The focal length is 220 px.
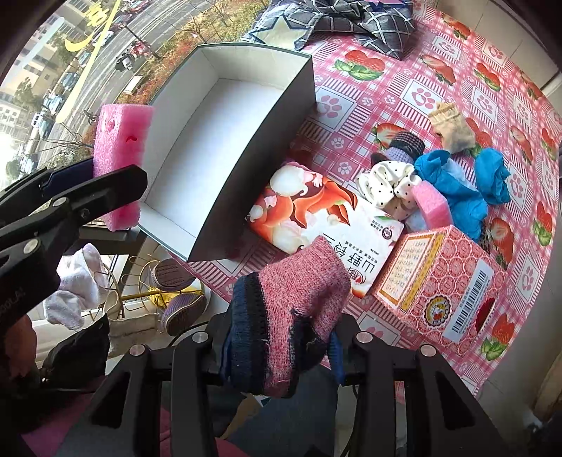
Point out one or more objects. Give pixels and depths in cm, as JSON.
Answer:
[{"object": "dark blue cuff", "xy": [246, 334], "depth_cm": 7.3}, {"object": "pink printed carton", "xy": [439, 274], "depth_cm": 12.5}, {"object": "floral tissue pack", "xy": [316, 218], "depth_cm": 22.4}, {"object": "polka-dot scrunchie", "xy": [383, 186], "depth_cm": 21.2}]

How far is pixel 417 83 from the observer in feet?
0.813

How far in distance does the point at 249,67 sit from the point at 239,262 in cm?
32.4

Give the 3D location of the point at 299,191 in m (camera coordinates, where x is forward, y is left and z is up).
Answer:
(0.227, -0.017, 0.051)

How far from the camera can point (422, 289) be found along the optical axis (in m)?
0.128

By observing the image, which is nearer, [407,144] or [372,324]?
[407,144]

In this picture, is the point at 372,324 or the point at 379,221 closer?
the point at 379,221

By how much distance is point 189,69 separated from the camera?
0.245 meters

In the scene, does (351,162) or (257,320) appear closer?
(257,320)

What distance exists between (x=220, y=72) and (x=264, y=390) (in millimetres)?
456

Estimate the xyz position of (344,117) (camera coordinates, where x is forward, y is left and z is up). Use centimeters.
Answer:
(27.7, -9.2, 18.2)

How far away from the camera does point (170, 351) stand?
0.069 meters

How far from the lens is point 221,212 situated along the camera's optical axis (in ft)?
0.740

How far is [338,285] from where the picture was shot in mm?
88

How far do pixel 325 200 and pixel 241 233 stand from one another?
0.136 metres

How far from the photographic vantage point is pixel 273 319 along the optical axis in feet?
0.257

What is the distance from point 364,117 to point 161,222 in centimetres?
34.8

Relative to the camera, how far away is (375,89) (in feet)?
0.868
